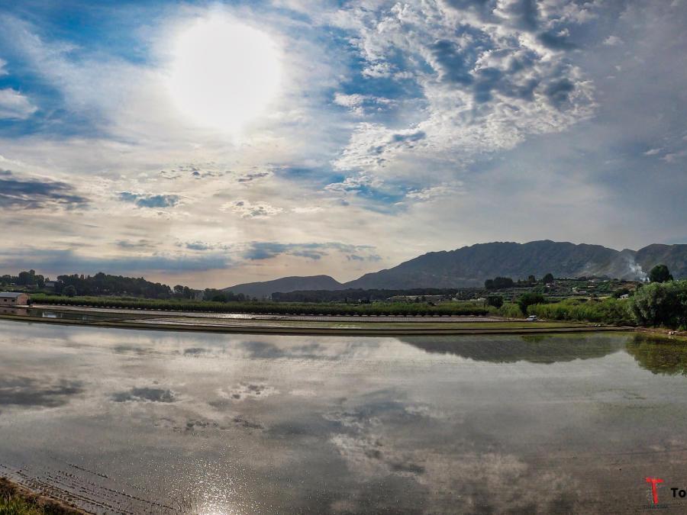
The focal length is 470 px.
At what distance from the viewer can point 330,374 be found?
2340 centimetres

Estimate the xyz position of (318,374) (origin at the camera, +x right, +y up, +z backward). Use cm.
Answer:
(-130, -590, -2331)

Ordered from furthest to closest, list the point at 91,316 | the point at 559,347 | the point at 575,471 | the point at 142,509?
1. the point at 91,316
2. the point at 559,347
3. the point at 575,471
4. the point at 142,509

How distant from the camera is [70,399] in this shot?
16.6m

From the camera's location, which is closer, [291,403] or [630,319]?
[291,403]

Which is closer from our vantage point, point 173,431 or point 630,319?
point 173,431

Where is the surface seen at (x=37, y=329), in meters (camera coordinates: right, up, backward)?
(-27.18, -6.47, -38.94)

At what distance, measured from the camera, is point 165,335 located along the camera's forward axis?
127 feet

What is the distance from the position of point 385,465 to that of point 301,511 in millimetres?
3151

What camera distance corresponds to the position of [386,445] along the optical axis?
13.1 metres

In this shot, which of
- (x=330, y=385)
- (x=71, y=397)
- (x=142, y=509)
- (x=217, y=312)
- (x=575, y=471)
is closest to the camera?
(x=142, y=509)

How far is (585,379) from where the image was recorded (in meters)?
24.2

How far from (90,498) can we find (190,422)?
5.63 m

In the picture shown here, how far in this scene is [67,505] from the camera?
848cm

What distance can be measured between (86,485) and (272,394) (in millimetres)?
9709

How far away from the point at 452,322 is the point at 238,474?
56.9 m

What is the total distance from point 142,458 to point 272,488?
12.3ft

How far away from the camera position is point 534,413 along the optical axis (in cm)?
1710

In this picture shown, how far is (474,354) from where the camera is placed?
3289 cm

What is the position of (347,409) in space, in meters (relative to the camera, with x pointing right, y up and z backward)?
(0.11, -5.50, -16.92)

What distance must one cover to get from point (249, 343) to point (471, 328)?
27.1 metres

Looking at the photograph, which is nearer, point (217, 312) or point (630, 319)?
point (630, 319)

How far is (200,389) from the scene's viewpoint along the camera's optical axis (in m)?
19.3
